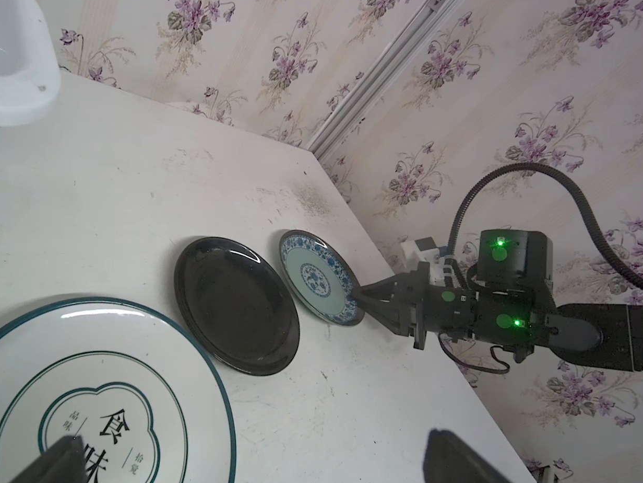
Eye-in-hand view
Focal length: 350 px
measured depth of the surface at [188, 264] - 32.3cm.
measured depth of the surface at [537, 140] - 69.4cm.
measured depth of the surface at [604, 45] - 65.1cm.
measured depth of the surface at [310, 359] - 39.8cm.
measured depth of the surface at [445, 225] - 76.8cm.
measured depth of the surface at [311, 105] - 78.5cm.
